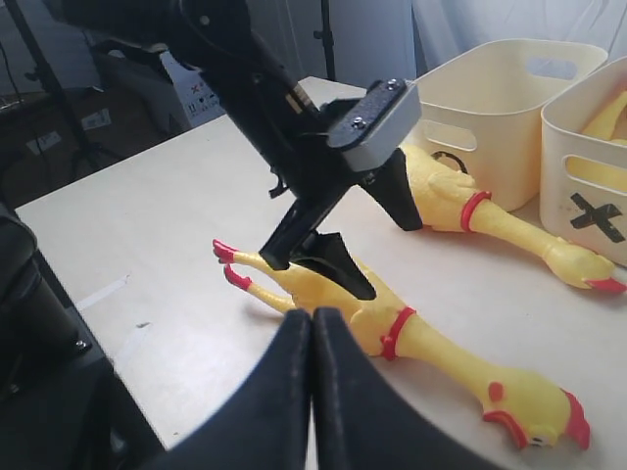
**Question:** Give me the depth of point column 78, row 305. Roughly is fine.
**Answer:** Roughly 62 cm.

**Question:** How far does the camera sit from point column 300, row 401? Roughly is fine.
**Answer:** Roughly 8 cm.

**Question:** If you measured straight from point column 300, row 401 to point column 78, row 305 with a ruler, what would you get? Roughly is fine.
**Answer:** Roughly 63 cm.

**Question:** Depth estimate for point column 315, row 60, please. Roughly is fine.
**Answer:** Roughly 184 cm.

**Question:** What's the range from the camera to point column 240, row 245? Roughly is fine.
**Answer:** Roughly 66 cm.

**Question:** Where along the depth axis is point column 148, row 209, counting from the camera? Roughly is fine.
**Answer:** Roughly 80 cm.

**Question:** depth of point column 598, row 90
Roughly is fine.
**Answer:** Roughly 58 cm.

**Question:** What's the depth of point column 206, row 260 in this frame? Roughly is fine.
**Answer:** Roughly 65 cm.

